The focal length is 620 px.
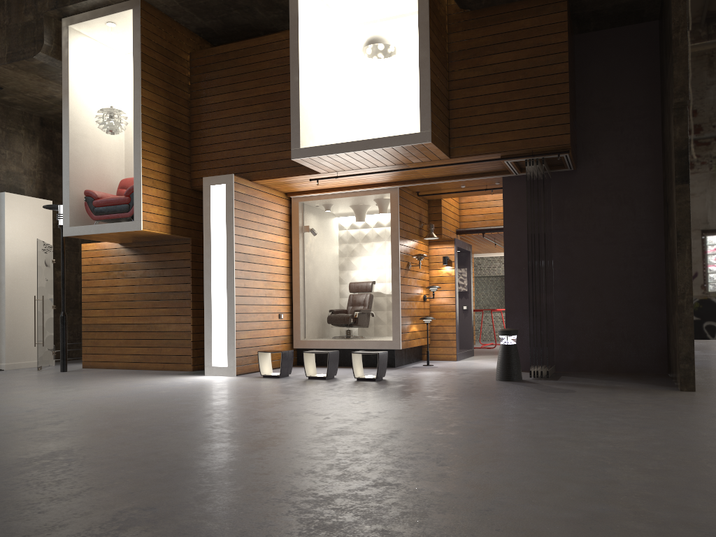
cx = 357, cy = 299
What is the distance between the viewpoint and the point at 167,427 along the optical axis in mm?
5179

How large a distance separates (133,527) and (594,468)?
2.55 meters

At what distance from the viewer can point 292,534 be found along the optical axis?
263cm

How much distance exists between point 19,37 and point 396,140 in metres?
6.66

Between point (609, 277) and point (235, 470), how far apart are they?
280 inches

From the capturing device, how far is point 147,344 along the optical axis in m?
10.7

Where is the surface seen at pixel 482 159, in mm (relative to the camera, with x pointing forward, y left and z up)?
(8721, -1748, 1967)

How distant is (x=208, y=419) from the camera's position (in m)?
5.53

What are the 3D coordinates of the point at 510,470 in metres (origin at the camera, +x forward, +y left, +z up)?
(3.63, -0.89, -1.00)

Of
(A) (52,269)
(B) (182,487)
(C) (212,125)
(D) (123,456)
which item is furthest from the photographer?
(A) (52,269)

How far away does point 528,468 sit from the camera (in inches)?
144

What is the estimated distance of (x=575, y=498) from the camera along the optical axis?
3.06 metres

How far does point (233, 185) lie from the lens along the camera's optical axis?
944 cm

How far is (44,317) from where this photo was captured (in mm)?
11232

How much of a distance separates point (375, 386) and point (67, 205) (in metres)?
5.87

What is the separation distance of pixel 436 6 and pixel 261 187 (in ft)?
12.7

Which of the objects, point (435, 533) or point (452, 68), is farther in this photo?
point (452, 68)

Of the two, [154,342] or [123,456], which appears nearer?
[123,456]

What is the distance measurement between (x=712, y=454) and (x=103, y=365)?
9837 millimetres

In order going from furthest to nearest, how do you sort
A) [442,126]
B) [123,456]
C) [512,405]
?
1. [442,126]
2. [512,405]
3. [123,456]

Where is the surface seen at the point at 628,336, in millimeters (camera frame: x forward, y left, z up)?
(8994, -3925, -540)

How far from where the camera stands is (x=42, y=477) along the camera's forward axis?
3614 mm

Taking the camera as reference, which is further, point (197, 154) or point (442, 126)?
point (197, 154)
